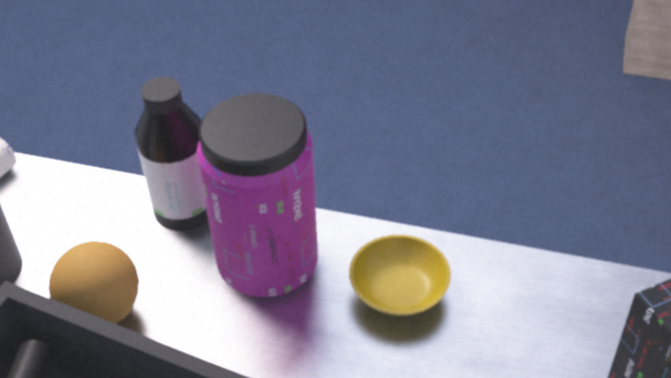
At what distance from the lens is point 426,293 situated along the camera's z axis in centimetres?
70.0

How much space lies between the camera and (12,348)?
639 mm

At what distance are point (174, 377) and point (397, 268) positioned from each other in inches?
8.27

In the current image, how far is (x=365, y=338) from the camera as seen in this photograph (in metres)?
0.677

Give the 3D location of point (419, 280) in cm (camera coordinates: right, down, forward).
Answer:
(6.6, 7.2, 71.0)

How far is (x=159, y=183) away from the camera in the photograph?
2.358 ft

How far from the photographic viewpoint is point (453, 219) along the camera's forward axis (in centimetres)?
199.6

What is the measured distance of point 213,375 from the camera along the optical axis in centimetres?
56.9

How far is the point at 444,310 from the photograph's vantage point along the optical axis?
0.694 m

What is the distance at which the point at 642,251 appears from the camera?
191.8cm

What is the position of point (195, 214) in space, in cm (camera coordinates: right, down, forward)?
(-11.7, 2.1, 74.9)

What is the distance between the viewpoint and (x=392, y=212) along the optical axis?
2.015m

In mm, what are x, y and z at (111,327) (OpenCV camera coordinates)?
(-149, 92, 597)
